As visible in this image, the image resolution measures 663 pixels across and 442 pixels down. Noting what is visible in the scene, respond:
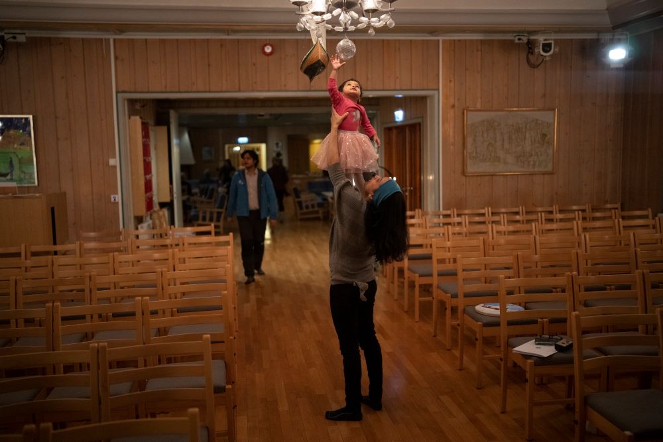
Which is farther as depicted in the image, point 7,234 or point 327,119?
point 327,119

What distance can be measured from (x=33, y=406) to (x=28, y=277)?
110 inches

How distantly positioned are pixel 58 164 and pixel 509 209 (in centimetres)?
614

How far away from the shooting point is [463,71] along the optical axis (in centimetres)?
867

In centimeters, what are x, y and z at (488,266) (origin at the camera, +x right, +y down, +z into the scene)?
(150, 43, 573)

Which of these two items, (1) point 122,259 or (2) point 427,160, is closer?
(1) point 122,259

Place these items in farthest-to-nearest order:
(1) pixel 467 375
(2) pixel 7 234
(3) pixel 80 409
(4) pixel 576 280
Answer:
(2) pixel 7 234 → (1) pixel 467 375 → (4) pixel 576 280 → (3) pixel 80 409

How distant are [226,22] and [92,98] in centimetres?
217

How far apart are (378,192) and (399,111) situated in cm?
741

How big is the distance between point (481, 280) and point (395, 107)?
19.1 feet

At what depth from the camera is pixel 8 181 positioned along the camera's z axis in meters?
7.91

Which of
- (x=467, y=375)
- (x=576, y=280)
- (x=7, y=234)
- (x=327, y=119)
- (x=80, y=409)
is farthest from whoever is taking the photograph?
(x=327, y=119)

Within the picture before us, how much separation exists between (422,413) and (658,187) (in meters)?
6.12

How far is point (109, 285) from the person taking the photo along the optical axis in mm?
4738

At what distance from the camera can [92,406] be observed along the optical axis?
2.57 meters

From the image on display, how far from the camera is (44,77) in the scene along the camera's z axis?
7.86m

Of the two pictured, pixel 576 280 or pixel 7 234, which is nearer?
pixel 576 280

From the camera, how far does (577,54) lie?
8930 mm

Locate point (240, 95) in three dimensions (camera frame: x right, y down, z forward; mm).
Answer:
(-1251, -1729, 8219)

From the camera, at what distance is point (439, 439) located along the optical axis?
141 inches

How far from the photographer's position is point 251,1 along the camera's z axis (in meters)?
7.26

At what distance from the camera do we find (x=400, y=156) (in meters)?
10.9

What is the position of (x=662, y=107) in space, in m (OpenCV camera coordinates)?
(4.52, -1.56, 8.17)
